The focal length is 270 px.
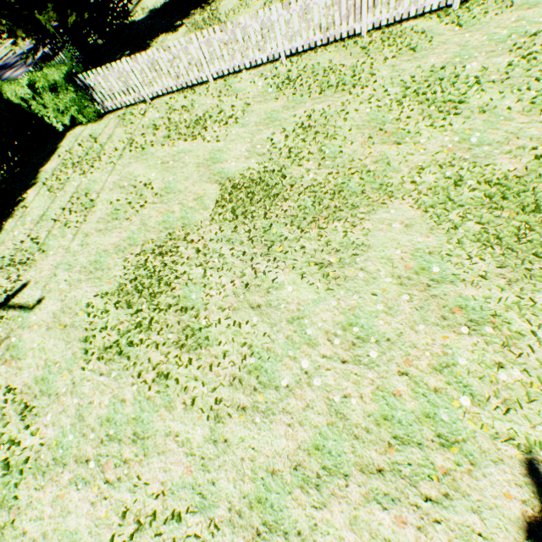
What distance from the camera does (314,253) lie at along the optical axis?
473cm

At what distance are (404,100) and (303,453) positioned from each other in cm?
732

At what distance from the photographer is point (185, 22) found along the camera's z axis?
46.4 feet

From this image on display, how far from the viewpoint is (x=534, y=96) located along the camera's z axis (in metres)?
5.18

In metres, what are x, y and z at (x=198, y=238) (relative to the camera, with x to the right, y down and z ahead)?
(-1.52, -0.68, 5.68)

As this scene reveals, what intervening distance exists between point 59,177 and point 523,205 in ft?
38.8

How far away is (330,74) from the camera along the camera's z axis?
766 centimetres

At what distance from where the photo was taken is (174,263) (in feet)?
17.7

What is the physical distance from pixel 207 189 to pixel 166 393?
4.46 meters

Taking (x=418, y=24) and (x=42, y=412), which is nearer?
(x=42, y=412)

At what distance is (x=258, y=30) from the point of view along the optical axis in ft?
26.7

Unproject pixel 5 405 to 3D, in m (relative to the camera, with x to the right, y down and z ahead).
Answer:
(-4.69, 2.37, 4.79)

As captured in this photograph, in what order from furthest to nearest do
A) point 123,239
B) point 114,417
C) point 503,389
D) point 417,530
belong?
1. point 123,239
2. point 114,417
3. point 503,389
4. point 417,530

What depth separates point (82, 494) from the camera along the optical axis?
146 inches

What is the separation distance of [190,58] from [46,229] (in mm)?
6865

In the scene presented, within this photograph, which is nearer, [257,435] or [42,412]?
[257,435]

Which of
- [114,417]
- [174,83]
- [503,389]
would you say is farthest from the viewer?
[174,83]

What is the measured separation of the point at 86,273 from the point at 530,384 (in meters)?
7.71

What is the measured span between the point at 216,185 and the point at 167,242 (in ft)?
5.89

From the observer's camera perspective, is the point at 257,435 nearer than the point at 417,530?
No

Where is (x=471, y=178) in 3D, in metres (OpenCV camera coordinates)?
(3.42, -1.58, 4.62)

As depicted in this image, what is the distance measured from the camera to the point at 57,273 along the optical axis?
6.29m

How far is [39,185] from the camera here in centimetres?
888
